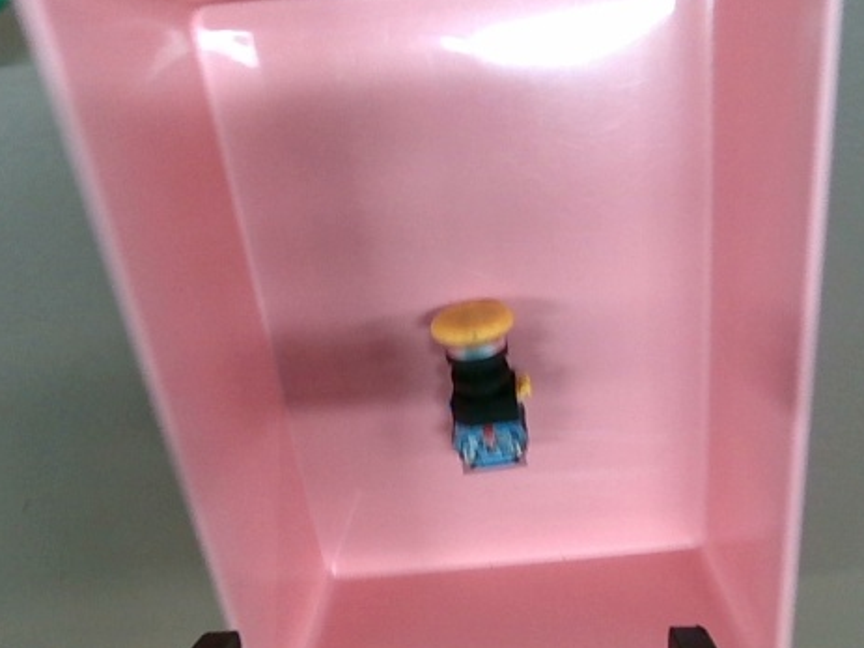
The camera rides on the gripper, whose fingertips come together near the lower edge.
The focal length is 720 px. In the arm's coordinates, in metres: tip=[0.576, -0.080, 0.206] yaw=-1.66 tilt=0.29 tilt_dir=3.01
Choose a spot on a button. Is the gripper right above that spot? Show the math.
Button: at (484, 383)
Where the gripper would land: (481, 353)
Gap right in the picture: about 0.000 m
Gap up in the picture: about -0.016 m
Picture right, in the arm's axes = (cos(yaw), sin(yaw)) = (cos(-1.66), sin(-1.66)) = (-0.089, -0.996)
Picture up, in the arm's axes = (-sin(yaw), cos(yaw)) = (0.996, -0.089)
Move = gap right * picture right + gap up * picture up = 0.000 * (-0.089, -0.996) + (-0.016) * (0.996, -0.089) = (-0.016, 0.001) m
Target = tip + move = (0.576, -0.080) + (-0.016, 0.001) = (0.560, -0.079) m
Distance to move = sqrt((-0.016)^2 + 0.001^2) = 0.016 m
Lined up (within 0.02 m)? 0.016 < 0.02, so yes
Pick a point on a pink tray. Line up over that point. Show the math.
Pink tray: at (782, 301)
Where the gripper would land: (481, 353)
Gap right in the picture: about 0.113 m
Gap up in the picture: about 0.040 m
Picture right, in the arm's axes = (cos(yaw), sin(yaw)) = (cos(-1.66), sin(-1.66)) = (-0.089, -0.996)
Picture up, in the arm's axes = (-sin(yaw), cos(yaw)) = (0.996, -0.089)
Move = gap right * picture right + gap up * picture up = 0.113 * (-0.089, -0.996) + 0.040 * (0.996, -0.089) = (0.030, -0.116) m
Target = tip + move = (0.576, -0.080) + (0.030, -0.116) = (0.606, -0.196) m
Distance to move = sqrt(0.030^2 + (-0.116)^2) = 0.120 m
Lined up to begin with (within 0.02 m)? 0.120 >= 0.02, so no
